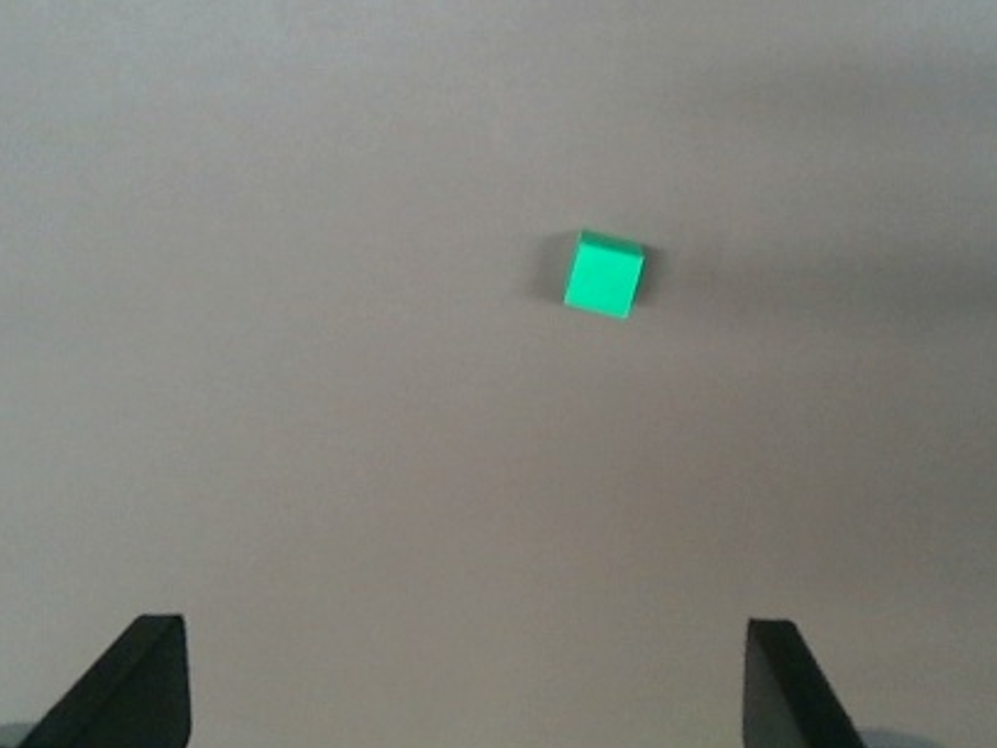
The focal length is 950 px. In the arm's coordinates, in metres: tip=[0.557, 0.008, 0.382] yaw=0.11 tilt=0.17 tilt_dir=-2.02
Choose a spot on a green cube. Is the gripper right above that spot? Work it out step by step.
Green cube: pixel (607, 267)
Going straight down, the gripper lands at: (569, 285)
Offset right in the picture ≈ 0.020 m
Offset up in the picture ≈ 0.011 m
Picture right, in the arm's axes = (cos(yaw), sin(yaw)) = (cos(0.11), sin(0.11)) = (0.994, 0.110)
Picture up, in the arm's axes = (-sin(yaw), cos(yaw)) = (-0.110, 0.994)
Move = offset right × picture right + offset up × picture up = 0.020 × (0.994, 0.110) + 0.011 × (-0.110, 0.994) = (0.019, 0.013) m
Target = tip + move = (0.557, 0.008) + (0.019, 0.013) = (0.576, 0.021) m
Length of the move = √(0.019² + 0.013²) = 0.023 m
Lined up (within 0.02 m)? 0.023 ≥ 0.02, so no
